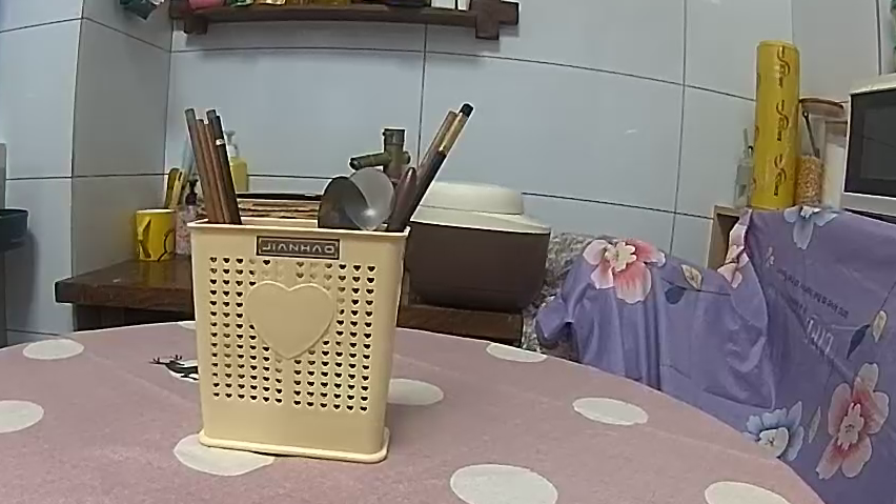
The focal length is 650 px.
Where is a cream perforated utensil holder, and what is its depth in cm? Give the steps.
Location: (297, 313)
Opposite edges: (197, 335), (392, 347)
Size in pixels = sqrt((392 - 197)**2 + (347 - 335)**2) = 195 px
Actual size ~ 13.1 cm
Depth = focal length * actual size / size in pixels = 650 * 13.1 / 195 = 43.7 cm
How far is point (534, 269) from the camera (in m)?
0.961
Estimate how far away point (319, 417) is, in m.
0.436
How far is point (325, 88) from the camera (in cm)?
136.5
